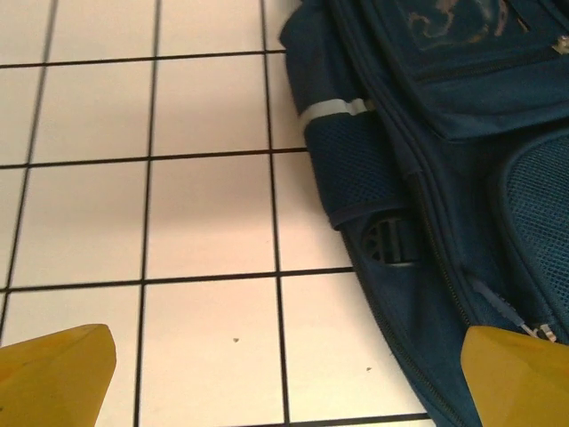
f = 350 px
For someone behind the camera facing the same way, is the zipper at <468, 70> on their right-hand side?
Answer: yes
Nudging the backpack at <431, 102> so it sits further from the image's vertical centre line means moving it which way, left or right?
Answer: right
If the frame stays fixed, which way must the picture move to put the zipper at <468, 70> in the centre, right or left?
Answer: left
